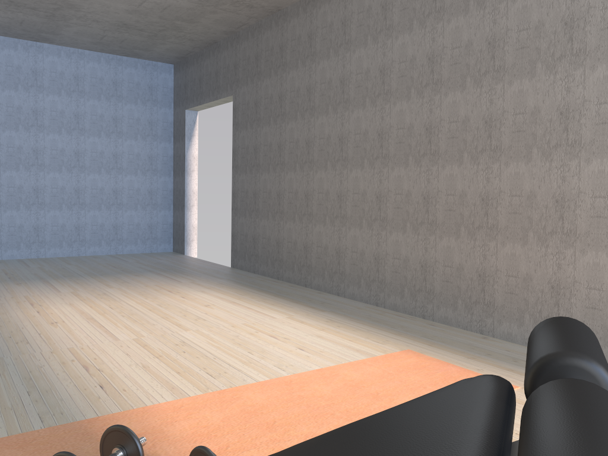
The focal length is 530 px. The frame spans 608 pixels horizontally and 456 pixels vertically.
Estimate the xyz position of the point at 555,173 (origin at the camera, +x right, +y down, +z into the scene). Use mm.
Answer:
(1449, -313, 3034)

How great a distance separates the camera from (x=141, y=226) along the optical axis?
300 inches

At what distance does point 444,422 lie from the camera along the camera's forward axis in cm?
53

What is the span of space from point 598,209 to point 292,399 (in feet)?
6.31

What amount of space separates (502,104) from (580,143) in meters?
0.58

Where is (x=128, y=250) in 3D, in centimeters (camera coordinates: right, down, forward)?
(-251, 33, 753)

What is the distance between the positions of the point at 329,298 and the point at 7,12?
15.0ft

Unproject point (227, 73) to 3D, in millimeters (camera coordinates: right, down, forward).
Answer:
(-928, -1868, 6358)

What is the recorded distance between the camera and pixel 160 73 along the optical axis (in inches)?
301

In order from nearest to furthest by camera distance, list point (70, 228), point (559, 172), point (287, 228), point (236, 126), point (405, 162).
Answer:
point (559, 172)
point (405, 162)
point (287, 228)
point (236, 126)
point (70, 228)

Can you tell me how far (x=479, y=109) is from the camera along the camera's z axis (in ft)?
11.3

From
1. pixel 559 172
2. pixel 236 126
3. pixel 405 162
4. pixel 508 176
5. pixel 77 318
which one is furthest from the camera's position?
pixel 236 126

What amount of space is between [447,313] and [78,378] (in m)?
2.40

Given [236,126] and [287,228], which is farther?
[236,126]

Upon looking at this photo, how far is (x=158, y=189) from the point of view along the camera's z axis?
773 centimetres

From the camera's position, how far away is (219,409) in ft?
7.14

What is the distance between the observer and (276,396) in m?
2.32

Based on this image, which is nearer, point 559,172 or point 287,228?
point 559,172

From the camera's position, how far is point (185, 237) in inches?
297

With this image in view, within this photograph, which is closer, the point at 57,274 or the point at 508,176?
the point at 508,176

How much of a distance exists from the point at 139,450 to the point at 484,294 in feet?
8.26

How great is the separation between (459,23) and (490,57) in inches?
14.9

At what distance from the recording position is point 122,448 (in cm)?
159
